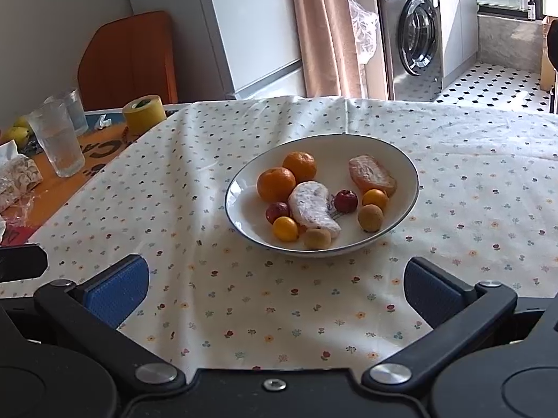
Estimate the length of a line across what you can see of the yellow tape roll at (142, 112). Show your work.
True span ≈ 7.8 cm
Opposite edges: (126, 122), (163, 107)
Span in the image = √((163 - 126)² + (122 - 107)²) = 40 px
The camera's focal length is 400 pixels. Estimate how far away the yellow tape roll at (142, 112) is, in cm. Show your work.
Depth = focal length · true span / span in the image = 400 · 7.8 / 40 = 78.0 cm
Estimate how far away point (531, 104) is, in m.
1.951
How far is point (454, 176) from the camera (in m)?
0.449
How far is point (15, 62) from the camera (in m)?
1.205
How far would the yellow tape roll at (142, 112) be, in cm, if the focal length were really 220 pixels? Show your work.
Depth = focal length · true span / span in the image = 220 · 7.8 / 40 = 42.9 cm
